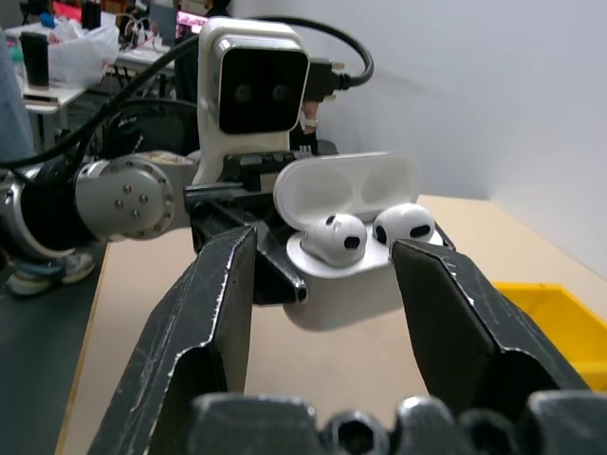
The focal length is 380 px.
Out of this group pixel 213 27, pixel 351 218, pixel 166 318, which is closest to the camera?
pixel 166 318

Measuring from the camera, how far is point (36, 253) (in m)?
0.26

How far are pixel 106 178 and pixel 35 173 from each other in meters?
0.06

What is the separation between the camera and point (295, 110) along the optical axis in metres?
0.18

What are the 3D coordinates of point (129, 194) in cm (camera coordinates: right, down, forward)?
(-10.5, -2.0, 23.2)

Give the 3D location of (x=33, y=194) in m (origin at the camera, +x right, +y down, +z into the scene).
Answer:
(-0.173, -0.021, 0.241)

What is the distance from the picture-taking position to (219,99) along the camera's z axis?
15.9cm

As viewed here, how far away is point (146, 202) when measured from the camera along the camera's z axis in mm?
234

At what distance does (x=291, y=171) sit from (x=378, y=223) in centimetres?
3.3

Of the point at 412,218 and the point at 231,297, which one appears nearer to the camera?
the point at 231,297

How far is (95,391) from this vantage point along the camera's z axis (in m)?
0.27

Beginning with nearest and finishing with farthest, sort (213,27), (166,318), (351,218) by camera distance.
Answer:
(166,318) < (351,218) < (213,27)

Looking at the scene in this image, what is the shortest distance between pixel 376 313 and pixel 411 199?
42mm

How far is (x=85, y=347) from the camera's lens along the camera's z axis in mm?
298

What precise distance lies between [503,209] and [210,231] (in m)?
0.82

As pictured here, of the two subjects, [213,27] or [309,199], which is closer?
[309,199]

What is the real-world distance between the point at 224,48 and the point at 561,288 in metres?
0.43

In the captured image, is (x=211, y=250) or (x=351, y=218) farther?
(x=351, y=218)

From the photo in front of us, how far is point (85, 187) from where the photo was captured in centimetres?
23.4

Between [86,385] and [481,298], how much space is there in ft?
0.97

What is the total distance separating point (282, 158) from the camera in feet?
0.57

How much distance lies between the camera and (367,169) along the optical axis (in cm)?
12.4

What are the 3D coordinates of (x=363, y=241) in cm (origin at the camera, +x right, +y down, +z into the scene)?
(1.9, 0.4, 11.1)
